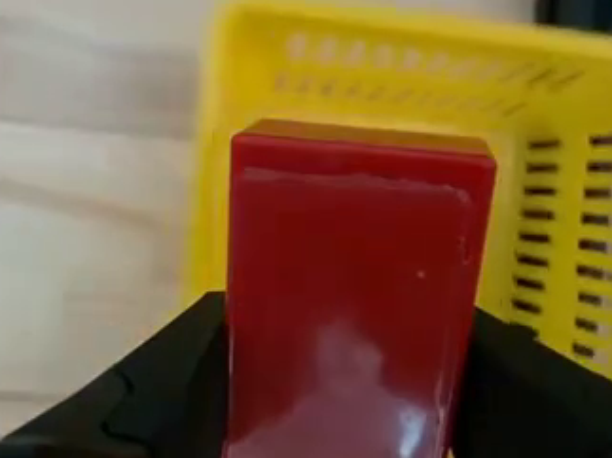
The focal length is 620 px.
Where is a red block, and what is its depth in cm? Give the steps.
Position in the image: (357, 201)
Edges: (229, 307), (464, 345)
Apparent size = sqrt((464 - 229)^2 + (345 - 307)^2) = 238 px
Physical size: about 3.3 cm
Depth = focal length * physical size / apparent size = 620 * 3.3 / 238 = 8.6 cm
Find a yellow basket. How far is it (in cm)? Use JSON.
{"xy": [571, 97], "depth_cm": 16.3}
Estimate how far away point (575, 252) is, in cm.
17.0
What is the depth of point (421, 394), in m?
0.09
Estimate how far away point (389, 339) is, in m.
0.09
